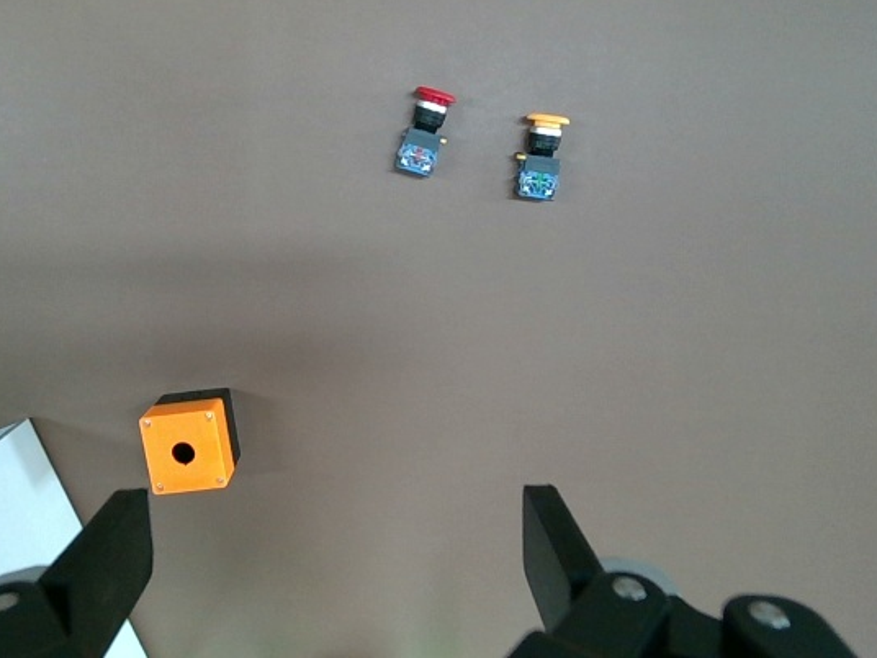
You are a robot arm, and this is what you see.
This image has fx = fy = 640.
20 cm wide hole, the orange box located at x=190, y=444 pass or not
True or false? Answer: True
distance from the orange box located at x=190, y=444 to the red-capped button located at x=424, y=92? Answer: Roughly 390 mm
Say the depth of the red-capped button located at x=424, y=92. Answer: Roughly 573 mm
